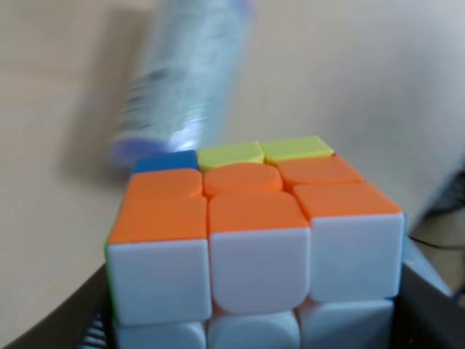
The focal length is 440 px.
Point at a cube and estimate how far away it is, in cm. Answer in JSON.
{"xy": [357, 225], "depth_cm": 7.8}
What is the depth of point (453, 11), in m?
0.422
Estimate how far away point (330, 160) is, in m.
0.106
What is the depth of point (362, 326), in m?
0.079
